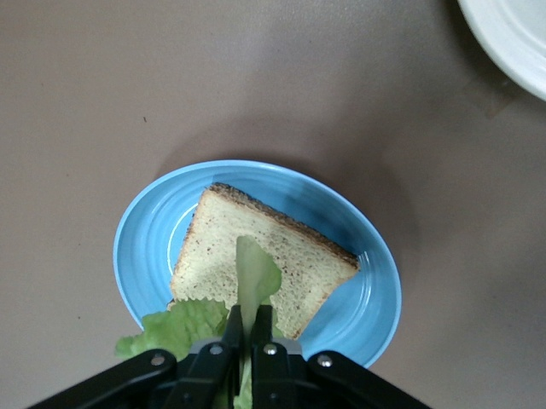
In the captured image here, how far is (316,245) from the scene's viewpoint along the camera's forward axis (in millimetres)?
203

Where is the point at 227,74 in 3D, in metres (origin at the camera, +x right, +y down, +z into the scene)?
(-0.027, -0.075, 0.189)

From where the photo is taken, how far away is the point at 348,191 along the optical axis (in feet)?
0.674

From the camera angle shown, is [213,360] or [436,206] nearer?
[213,360]

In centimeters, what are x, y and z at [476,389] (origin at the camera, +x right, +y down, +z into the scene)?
(15.7, 14.4, 25.6)

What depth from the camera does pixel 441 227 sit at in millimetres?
204

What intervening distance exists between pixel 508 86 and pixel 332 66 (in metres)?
0.089

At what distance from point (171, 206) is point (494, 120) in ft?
0.648

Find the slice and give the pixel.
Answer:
[281, 264]

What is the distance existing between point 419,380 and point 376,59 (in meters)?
0.244

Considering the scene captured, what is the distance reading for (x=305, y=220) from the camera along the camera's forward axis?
21.2cm

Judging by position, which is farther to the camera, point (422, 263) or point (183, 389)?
point (422, 263)

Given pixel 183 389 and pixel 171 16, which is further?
pixel 171 16

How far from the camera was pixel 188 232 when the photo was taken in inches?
8.43

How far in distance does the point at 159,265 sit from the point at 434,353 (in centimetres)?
22.0

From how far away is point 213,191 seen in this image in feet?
0.660

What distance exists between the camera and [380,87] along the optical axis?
176 mm

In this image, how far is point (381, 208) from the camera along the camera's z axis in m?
0.206
